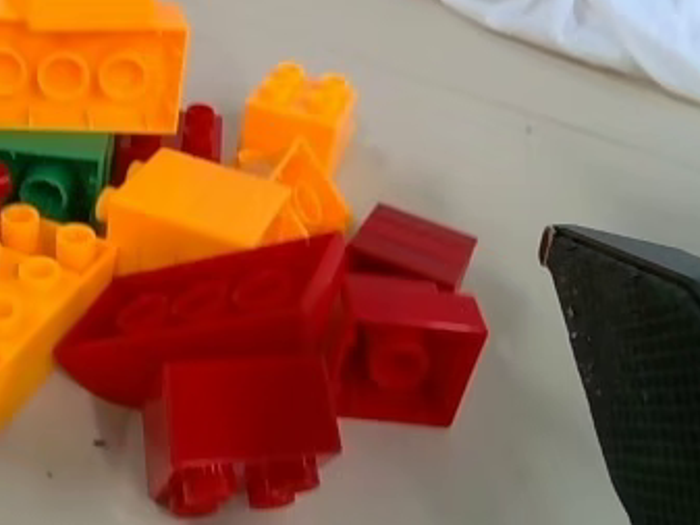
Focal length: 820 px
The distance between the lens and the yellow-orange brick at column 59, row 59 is 19 cm.
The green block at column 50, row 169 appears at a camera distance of 20 cm.
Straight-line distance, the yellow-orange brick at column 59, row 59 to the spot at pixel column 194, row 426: 10 cm.
